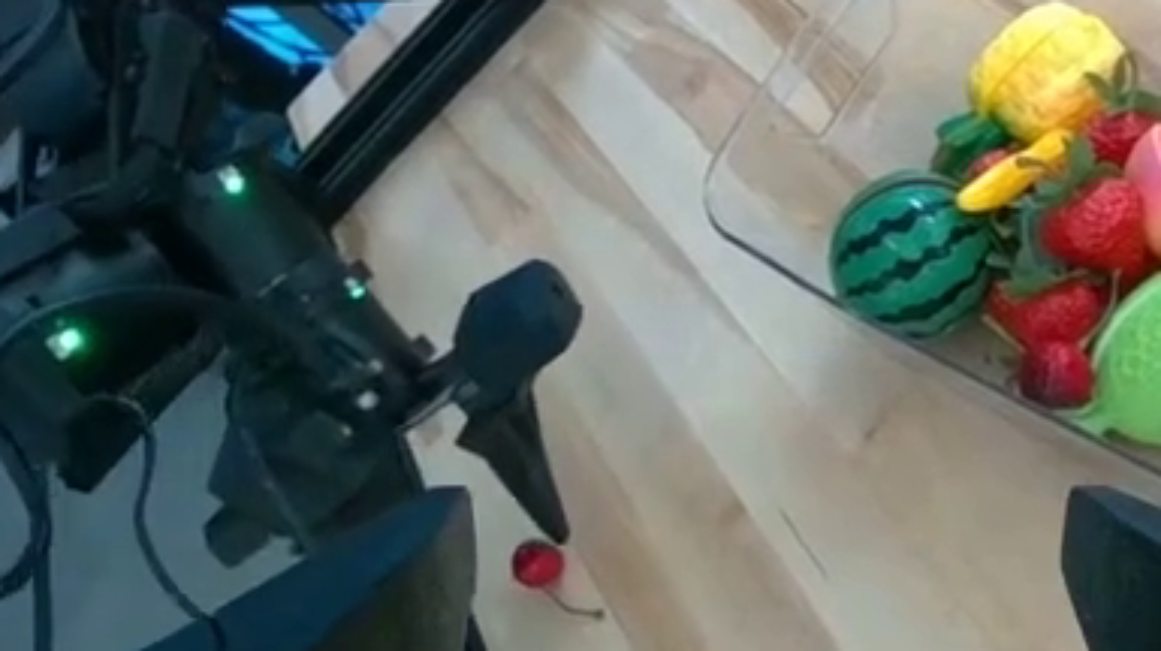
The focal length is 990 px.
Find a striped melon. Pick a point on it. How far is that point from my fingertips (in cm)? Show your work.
Where the fingertips would meet: pixel (800, 531), depth: about 10.9 cm
Striped melon: pixel (906, 242), depth: about 35.1 cm
Forward = object depth - fingertip depth = 35.1 - 10.9 = 24.2 cm
Right of the fingertips: about 6.1 cm
Down from the fingertips: about -6.1 cm
Straight-line distance = sqrt(forward^2 + right^2 + down^2) = sqrt(24.2^2 + 6.1^2 + (-6.1)^2) = 25.7 cm
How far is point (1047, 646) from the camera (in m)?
0.323
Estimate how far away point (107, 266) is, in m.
0.323
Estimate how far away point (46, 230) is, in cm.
31.7
